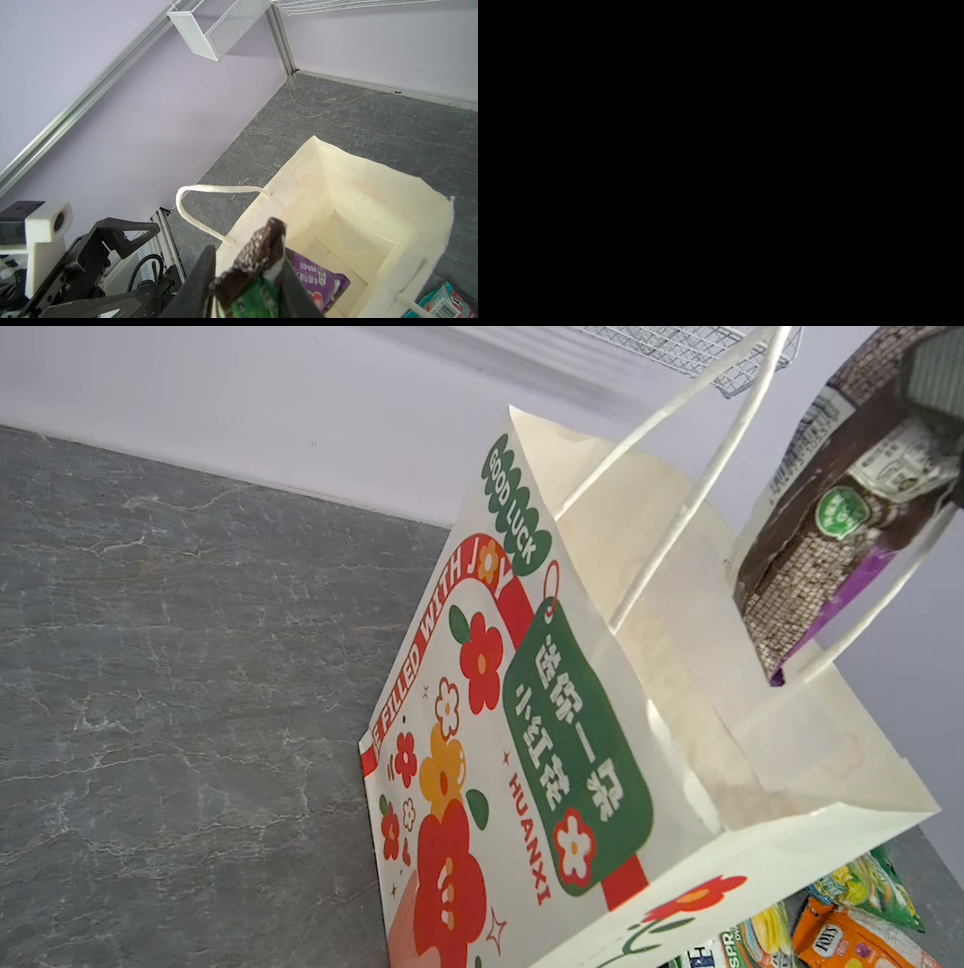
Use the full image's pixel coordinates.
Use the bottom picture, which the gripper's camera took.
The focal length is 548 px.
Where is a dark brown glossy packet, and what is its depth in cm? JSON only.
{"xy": [839, 563], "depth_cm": 19.3}
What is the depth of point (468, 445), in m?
0.656
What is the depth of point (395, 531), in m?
0.647
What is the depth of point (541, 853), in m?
0.209
